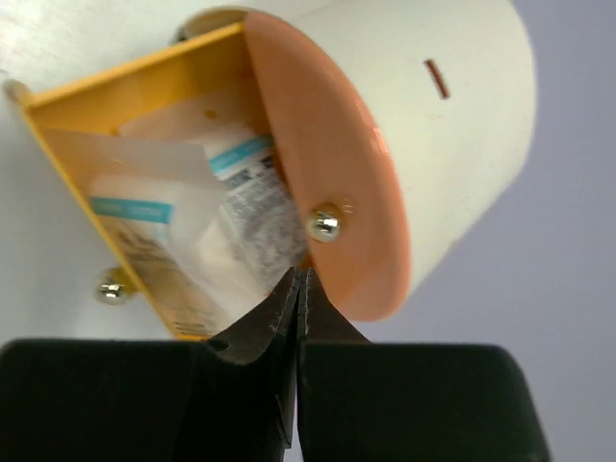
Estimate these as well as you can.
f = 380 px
<question>Is the distance from the camera to the round metal knob located at column 324, row 224 greater than the distance to the spot at pixel column 600, row 205?</question>
<answer>no</answer>
<question>how far the spot at pixel column 600, row 205 from the round metal knob located at column 324, row 224
Report lengths in cm.</question>
<answer>approximately 31.1 centimeters</answer>
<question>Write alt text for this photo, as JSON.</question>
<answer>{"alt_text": "A dark gripper in front of an open orange and white container with plastic packets inside"}</answer>
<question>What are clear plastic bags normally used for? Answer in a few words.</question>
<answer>holding small items</answer>
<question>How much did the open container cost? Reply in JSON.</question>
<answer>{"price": null, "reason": "can't tell from the photo"}</answer>
<question>Estimate depth: the spot at pixel column 210, row 37. Report lengths in cm.</question>
<answer>approximately 18.8 centimeters</answer>
